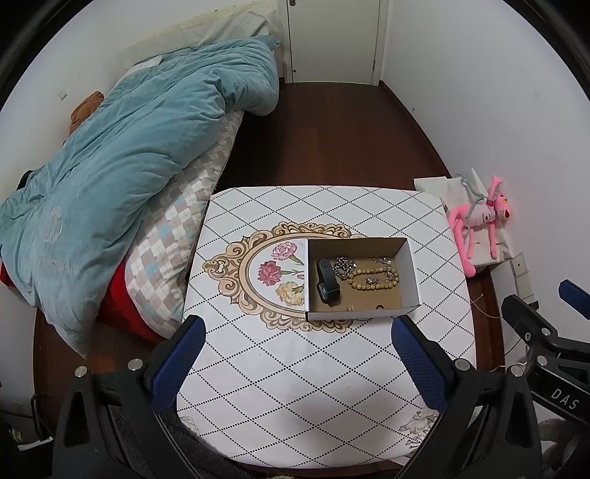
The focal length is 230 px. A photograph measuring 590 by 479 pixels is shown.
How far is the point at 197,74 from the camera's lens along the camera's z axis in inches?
19.58

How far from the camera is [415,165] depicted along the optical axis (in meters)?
1.180

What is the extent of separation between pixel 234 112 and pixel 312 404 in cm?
94.3

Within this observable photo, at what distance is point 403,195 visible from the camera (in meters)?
0.492

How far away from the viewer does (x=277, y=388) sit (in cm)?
32.1

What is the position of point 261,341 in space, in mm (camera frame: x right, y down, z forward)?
(-60, 154, 359)

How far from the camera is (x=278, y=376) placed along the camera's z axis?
0.330 meters

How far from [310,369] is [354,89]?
7.383ft

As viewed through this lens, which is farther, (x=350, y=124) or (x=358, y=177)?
(x=350, y=124)

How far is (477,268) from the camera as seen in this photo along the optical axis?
0.713m

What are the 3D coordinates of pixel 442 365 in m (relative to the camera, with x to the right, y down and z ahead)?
(0.055, 0.044, 0.065)

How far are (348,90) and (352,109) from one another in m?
0.442

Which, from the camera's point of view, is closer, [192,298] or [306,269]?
[306,269]

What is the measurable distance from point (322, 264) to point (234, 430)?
0.328 meters

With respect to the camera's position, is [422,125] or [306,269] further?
[422,125]

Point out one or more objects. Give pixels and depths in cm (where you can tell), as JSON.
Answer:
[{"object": "black wristband", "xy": [326, 282], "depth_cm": 35.1}, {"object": "diamond-patterned tablecloth", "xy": [295, 368], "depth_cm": 33.6}, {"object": "tan bead strand", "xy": [372, 279]}, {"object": "shallow white cardboard box", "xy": [412, 272], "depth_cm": 33.4}, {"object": "silver chain", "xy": [343, 265]}]

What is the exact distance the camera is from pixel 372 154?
4.006 ft

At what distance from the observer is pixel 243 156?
1240mm
